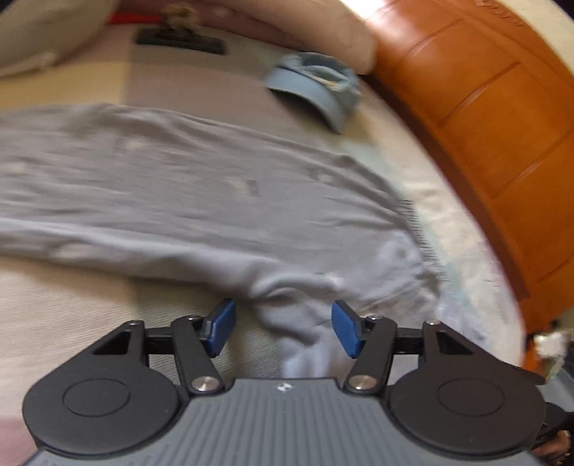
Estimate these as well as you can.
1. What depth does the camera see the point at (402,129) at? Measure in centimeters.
63.1 centimeters.
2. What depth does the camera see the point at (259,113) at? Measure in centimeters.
30.4 centimeters.
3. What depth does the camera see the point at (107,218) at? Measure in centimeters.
15.0 centimeters.
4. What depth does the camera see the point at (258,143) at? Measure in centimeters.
26.7 centimeters.
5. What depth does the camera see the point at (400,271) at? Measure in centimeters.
25.9 centimeters.
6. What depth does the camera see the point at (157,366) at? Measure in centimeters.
11.8 centimeters.
